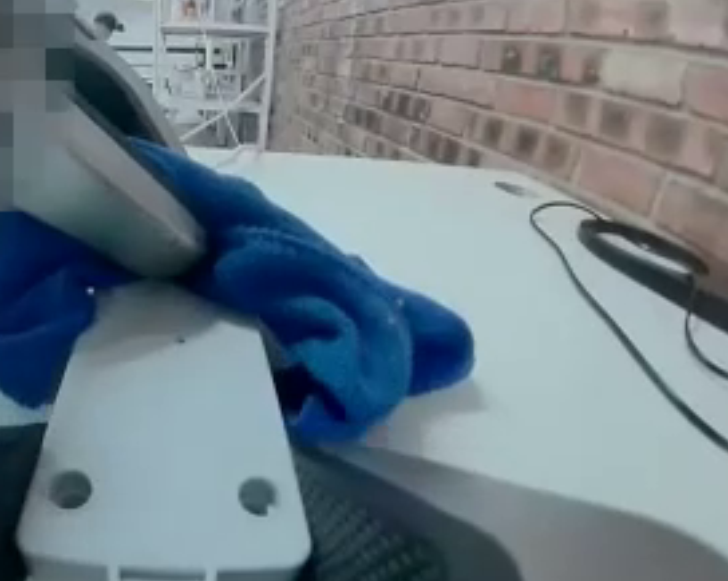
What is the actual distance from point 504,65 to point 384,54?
1.411 feet

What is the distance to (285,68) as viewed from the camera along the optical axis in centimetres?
172.6

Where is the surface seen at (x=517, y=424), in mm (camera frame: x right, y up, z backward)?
(63, -53, -173)

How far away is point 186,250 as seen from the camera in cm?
11.2

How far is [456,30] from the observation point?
28.08 inches

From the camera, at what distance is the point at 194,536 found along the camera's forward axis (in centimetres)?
6.7

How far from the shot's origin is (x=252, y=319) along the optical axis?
120 millimetres

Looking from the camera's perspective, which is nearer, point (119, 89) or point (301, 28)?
point (119, 89)

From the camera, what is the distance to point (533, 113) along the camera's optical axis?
59.6 cm

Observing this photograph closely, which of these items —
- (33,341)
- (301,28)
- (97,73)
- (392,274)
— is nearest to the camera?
(33,341)

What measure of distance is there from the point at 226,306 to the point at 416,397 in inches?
3.44

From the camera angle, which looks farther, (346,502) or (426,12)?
(426,12)

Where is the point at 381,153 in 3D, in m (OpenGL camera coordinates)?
(0.056, 0.331, -1.012)

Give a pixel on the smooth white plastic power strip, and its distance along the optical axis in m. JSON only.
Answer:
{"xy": [148, 392], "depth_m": 0.088}

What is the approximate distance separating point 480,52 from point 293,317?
0.723m

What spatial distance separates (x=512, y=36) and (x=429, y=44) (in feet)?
0.777

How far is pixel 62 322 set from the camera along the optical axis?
0.091 meters

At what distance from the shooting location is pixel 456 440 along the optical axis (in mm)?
158
